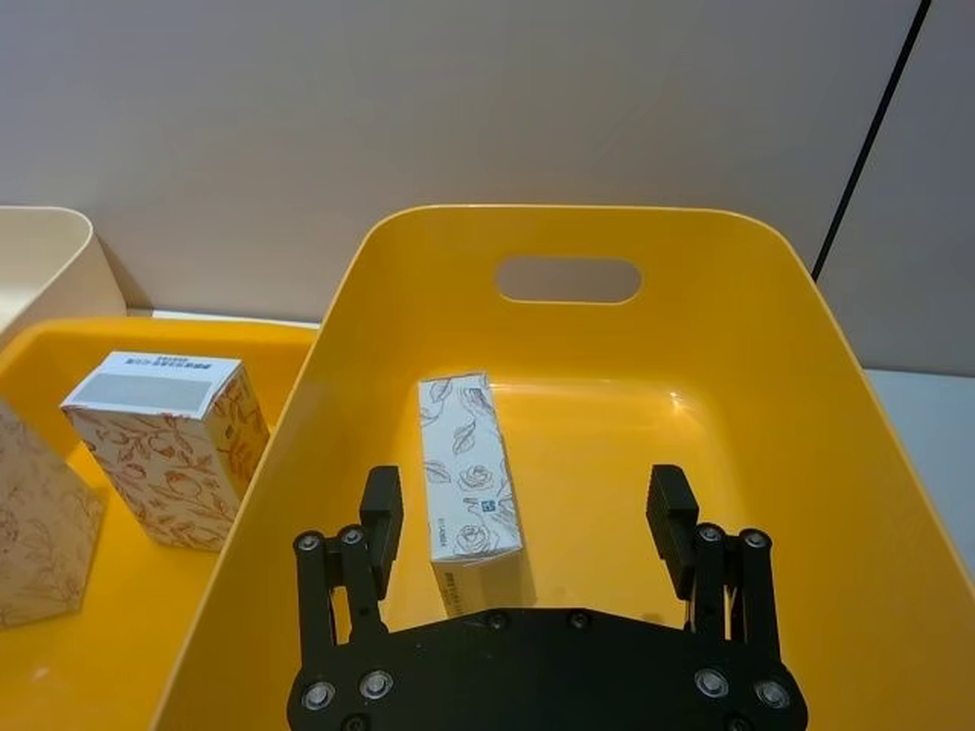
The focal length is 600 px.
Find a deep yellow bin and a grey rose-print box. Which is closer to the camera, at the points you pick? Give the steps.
Deep yellow bin: at (722, 373), depth ≈ 33.7 cm
Grey rose-print box: at (473, 513), depth ≈ 23.3 cm
Comparison: 23.3 < 33.7
Answer: grey rose-print box
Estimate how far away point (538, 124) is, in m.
0.309
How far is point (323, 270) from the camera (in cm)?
40.2
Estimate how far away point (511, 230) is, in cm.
31.4
